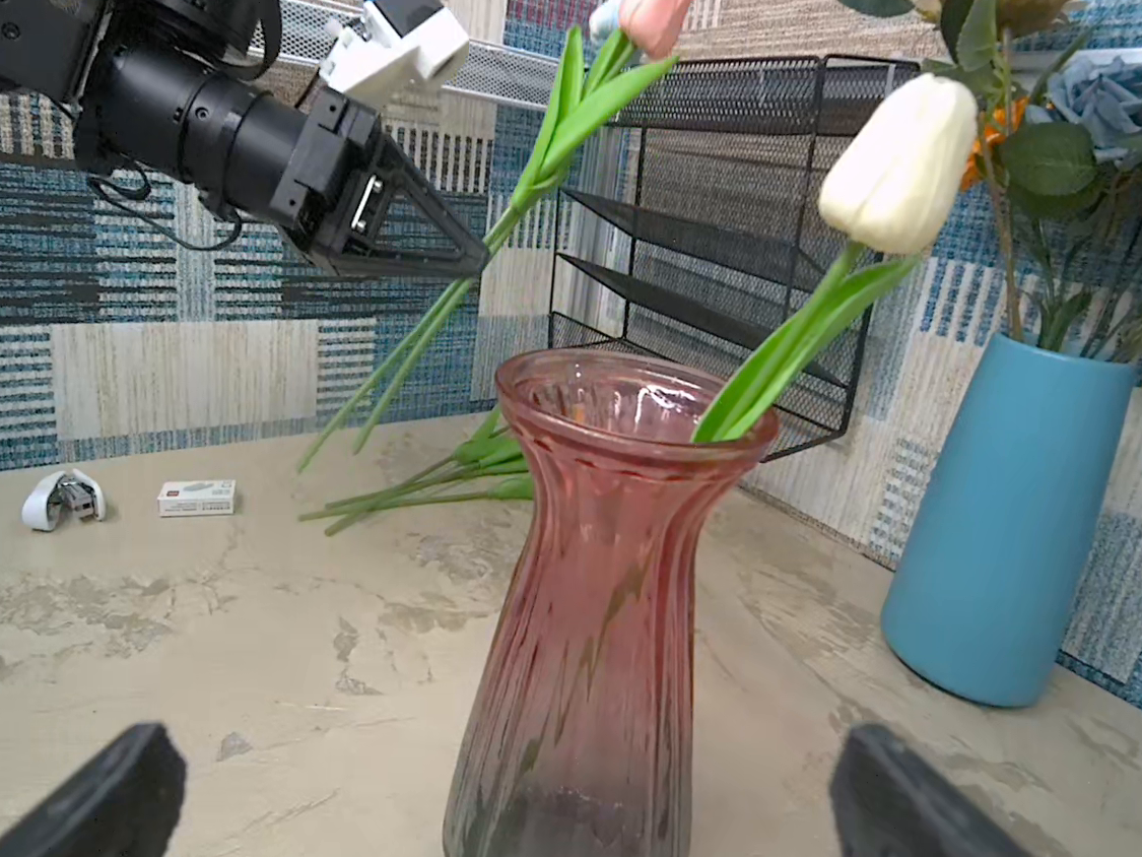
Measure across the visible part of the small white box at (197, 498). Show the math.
Actual size ≈ 6.2 cm
Edges: (156, 500), (236, 497)
Size in the image = √((236 − 156)² + (500 − 497)²) = 80 px
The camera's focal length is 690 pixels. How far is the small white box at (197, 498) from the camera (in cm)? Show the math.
Distance = focal length × actual size ÷ size in the image = 690 × 6.2 ÷ 80 = 53.5 cm
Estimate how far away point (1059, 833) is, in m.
0.360
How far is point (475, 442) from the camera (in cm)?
72.8
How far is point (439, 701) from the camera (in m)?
0.401
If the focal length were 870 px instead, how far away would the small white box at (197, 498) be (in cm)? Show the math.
Distance = focal length × actual size ÷ size in the image = 870 × 6.2 ÷ 80 = 67.4 cm
